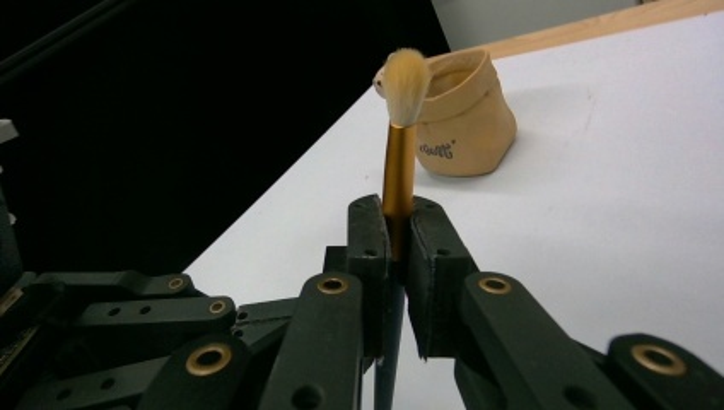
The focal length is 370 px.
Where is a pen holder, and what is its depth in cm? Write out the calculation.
Pixel: (467, 120)
Endpoints: (466, 50), (466, 175)
Span in pixels = 175 - 50 = 125 px
Actual span: about 9.6 cm
Depth = focal length * actual span / span in pixels = 370 * 9.6 / 125 = 28.4 cm
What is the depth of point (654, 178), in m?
0.21
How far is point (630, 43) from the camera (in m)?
0.31
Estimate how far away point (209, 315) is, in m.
0.10
